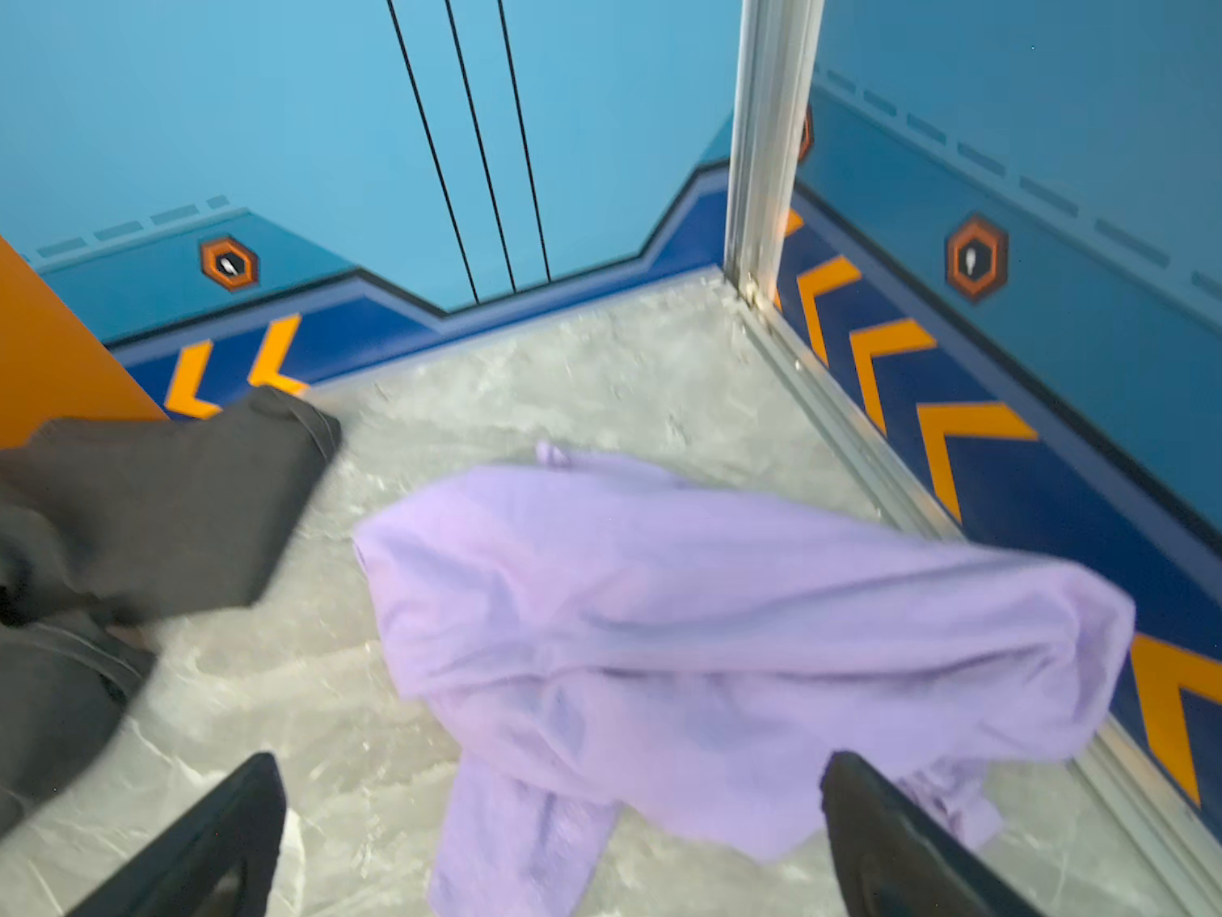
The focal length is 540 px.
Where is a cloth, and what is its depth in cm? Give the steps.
Position in the image: (653, 637)
Edge pixels: (449, 731), (1063, 561)
Size in pixels = √((1063 - 449)² + (731 - 561)²) = 637 px
Actual size ≈ 31.1 cm
Depth = focal length · actual size / size in pixels = 540 · 31.1 / 637 = 26.4 cm
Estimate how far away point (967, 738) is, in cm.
23.9
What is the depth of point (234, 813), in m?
0.081
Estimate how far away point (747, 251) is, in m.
0.520
